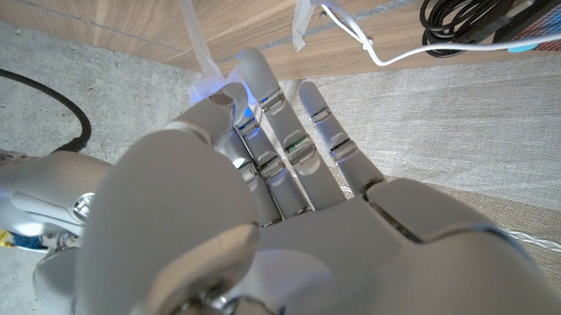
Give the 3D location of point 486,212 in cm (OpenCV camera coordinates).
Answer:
(39.2, 8.6, 36.4)

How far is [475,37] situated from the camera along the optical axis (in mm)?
166

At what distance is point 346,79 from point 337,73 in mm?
32

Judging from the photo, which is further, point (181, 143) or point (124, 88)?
point (124, 88)

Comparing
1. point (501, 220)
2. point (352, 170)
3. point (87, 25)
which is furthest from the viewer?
point (87, 25)

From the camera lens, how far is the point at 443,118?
15.96 inches

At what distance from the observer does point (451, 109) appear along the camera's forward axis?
1.300 ft

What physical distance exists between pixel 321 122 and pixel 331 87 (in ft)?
1.698

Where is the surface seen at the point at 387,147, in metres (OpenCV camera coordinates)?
(0.279, -0.035, 0.487)

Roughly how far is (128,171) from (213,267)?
32 millimetres

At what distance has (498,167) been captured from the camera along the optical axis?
0.351m

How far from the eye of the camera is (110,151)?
2.071 feet

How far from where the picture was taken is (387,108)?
1.582ft

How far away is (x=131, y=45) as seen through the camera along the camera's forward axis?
0.513 meters

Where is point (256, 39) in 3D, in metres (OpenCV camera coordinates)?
(-0.039, -0.224, 0.386)

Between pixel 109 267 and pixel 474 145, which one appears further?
pixel 474 145

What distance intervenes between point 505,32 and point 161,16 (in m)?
0.443

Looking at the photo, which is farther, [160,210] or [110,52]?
[110,52]

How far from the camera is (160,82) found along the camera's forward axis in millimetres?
690

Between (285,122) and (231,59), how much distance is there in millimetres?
506

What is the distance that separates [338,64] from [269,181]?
456mm

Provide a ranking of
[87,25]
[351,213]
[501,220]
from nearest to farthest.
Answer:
1. [351,213]
2. [501,220]
3. [87,25]

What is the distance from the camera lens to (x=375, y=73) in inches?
19.61
